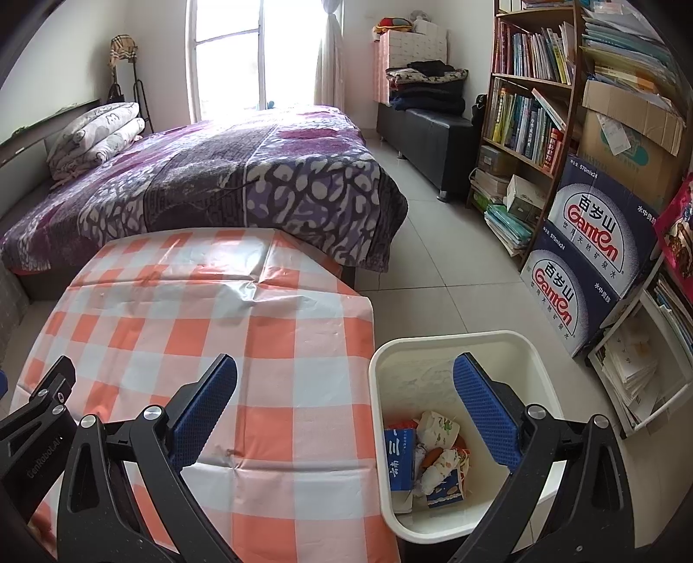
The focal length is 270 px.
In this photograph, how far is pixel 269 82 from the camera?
1.882 metres

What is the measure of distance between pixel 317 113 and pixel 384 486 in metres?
1.435

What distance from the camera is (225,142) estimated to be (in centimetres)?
65.5

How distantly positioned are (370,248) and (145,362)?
0.460 meters

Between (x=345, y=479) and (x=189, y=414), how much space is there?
0.177 m

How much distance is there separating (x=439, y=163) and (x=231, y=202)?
3.203ft

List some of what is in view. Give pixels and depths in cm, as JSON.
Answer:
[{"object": "trash", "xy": [433, 455], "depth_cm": 36.0}, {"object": "open white bin", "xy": [455, 342], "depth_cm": 29.7}, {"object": "bookshelf", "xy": [529, 100], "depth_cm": 62.8}, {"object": "purple patterned cover", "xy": [243, 173], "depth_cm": 48.4}, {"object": "tablecloth", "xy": [208, 312], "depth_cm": 31.0}]

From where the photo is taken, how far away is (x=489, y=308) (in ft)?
2.267

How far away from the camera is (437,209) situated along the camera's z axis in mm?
1126

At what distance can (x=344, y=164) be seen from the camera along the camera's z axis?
0.502 m

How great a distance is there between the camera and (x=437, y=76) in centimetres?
128.4

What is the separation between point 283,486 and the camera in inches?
6.86

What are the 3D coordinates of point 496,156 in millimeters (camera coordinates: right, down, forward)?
(602, -512, 866)

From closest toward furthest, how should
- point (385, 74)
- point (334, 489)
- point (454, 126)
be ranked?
1. point (334, 489)
2. point (454, 126)
3. point (385, 74)

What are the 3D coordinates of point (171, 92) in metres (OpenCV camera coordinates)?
(-1.670, -1.817, 1.639)

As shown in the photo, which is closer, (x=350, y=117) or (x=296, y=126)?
(x=296, y=126)

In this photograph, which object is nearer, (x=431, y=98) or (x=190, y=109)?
(x=431, y=98)

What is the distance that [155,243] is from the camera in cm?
43.0
